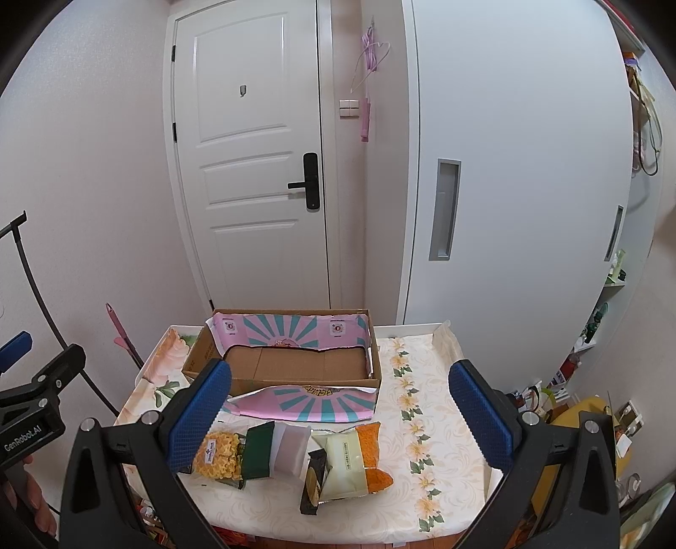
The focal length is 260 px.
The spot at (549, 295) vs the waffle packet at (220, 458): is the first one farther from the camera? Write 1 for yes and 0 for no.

1

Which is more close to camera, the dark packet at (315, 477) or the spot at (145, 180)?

Of the dark packet at (315, 477) and the spot at (145, 180), the shallower in depth is the dark packet at (315, 477).

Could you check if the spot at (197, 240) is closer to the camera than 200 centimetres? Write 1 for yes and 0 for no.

1

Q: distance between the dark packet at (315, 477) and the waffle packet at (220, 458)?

As the crow flies, the dark packet at (315, 477) to the waffle packet at (220, 458) is 13.9 centimetres.

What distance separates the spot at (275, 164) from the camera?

From where the picture was taken, the spot at (275, 164) is about 109.1 centimetres away.

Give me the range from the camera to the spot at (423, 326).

The camera is separated from the spot at (423, 326) by 53.5 centimetres.

